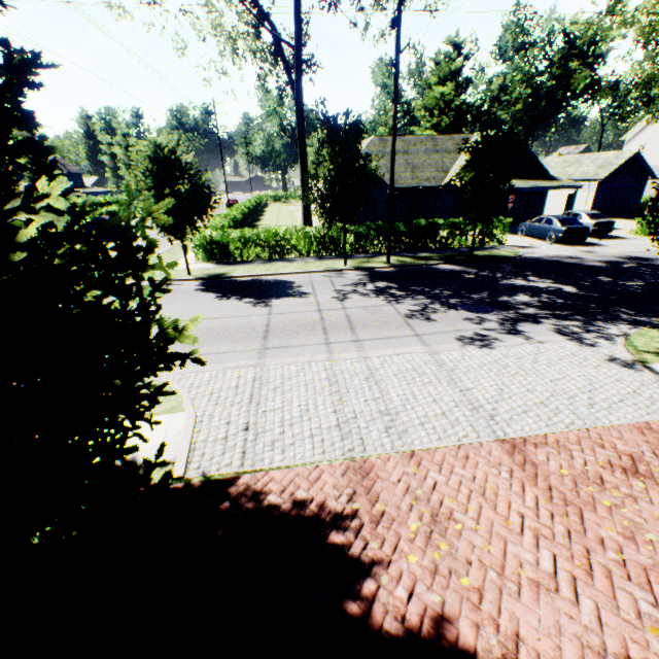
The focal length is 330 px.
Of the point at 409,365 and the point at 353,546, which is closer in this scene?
the point at 353,546

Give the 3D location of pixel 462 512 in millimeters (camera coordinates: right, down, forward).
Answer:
(1804, 2472, 4457)

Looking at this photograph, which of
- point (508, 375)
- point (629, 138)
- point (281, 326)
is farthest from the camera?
point (629, 138)

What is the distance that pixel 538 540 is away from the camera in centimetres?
400

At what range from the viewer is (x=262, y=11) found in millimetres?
18094

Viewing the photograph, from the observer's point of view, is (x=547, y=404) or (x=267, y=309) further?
(x=267, y=309)

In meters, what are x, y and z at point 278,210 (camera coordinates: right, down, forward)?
(-8.02, -18.71, 51.84)

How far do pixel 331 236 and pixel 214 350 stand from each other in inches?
476

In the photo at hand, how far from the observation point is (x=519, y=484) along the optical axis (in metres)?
4.88

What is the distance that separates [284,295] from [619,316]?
11733 millimetres

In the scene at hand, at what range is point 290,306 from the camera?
1248 cm

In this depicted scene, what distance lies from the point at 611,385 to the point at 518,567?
5.55 metres

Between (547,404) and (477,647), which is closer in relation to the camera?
(477,647)

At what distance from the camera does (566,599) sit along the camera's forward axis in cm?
335

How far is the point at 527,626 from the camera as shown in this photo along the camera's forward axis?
3.15 meters

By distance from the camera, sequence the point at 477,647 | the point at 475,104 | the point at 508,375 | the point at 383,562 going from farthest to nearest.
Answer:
the point at 475,104 → the point at 508,375 → the point at 383,562 → the point at 477,647

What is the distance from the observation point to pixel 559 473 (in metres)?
5.06

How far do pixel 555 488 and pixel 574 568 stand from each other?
4.27 ft

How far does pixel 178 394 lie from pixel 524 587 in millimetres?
6764

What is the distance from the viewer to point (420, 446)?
5844mm

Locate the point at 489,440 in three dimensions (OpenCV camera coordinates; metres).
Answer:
(2.87, 1.99, 5.91)

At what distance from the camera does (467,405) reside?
678 cm

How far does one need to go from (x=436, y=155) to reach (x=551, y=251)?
16.3m
